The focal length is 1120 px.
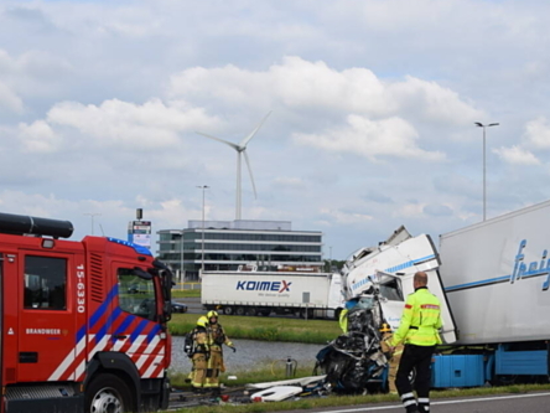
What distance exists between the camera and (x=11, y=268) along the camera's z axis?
46.8ft

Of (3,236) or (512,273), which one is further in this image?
(512,273)

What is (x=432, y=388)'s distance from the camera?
21.9 metres

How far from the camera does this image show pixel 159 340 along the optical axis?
16381mm

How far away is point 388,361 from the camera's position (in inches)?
784

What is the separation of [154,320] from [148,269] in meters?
0.74

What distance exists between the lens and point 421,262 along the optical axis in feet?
79.8

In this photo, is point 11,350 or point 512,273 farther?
point 512,273

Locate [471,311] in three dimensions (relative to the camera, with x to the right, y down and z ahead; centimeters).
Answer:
(443, 238, 2508)

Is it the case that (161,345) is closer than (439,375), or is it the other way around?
(161,345)

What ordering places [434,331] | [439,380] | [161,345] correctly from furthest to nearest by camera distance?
[439,380] > [161,345] > [434,331]

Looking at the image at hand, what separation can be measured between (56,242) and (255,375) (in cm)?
1231

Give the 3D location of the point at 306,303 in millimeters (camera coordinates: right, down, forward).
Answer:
(2238, 6819, 79026)

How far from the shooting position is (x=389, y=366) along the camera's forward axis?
64.2 ft

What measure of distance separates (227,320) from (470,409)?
60.4m

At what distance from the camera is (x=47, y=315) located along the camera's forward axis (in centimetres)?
1462

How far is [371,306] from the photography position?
23.1 meters

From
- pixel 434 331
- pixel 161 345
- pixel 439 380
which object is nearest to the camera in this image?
pixel 434 331

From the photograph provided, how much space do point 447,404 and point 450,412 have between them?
1183mm

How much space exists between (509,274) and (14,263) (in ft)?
38.9

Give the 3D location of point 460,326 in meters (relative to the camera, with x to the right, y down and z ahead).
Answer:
(4.27, 2.77, 25.62)

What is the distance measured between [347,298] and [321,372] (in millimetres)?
4276

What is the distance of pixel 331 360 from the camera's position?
20059mm
